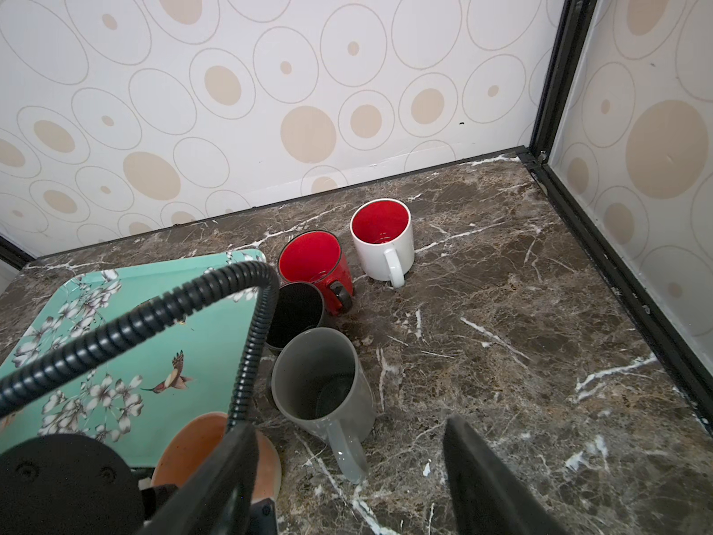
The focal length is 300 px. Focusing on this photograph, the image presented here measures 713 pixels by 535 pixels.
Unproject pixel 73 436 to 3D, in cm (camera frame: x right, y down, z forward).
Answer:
(-11.3, 6.3, 11.8)

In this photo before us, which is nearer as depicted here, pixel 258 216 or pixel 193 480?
pixel 193 480

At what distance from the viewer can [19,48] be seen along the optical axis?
439 millimetres

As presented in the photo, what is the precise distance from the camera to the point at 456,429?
0.286 feet

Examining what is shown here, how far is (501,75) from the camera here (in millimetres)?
496

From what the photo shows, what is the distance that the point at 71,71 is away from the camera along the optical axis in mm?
463

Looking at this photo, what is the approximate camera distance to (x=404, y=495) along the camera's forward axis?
29.2 cm

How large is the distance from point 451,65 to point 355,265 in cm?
34.0

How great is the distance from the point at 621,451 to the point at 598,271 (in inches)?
7.69

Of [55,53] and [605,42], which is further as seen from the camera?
[55,53]

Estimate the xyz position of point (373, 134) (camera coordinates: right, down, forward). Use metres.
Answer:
(0.032, -0.235, 0.564)

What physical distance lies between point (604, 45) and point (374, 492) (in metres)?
0.599

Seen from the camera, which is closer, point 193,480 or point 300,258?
point 193,480

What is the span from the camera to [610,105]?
41.8 cm

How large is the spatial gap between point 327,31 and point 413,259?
34.5cm

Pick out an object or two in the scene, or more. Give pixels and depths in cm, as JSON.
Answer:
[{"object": "grey mug", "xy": [321, 375], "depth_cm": 34.2}, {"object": "floral teal tray", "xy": [122, 293], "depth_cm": 54.9}, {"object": "red mug", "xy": [315, 259], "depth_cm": 44.1}, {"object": "black mug", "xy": [296, 310], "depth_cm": 38.1}]

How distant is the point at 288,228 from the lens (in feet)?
1.846

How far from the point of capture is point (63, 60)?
17.80 inches
